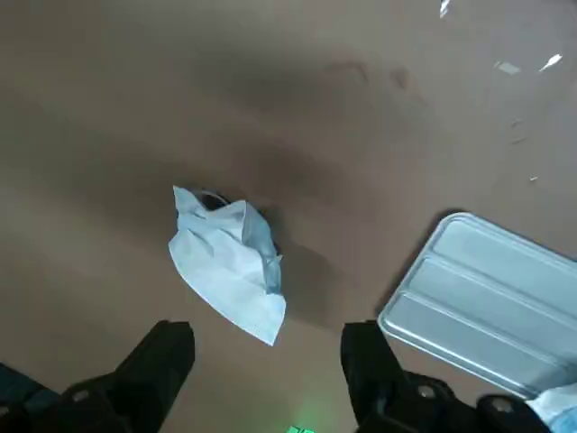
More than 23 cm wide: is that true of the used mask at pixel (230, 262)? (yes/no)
No.
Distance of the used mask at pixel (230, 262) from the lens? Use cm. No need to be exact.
Approximately 34 cm.
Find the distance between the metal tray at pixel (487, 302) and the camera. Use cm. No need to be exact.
It's about 32 cm away.
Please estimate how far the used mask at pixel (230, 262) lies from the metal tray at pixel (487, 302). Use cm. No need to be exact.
That's roughly 25 cm.
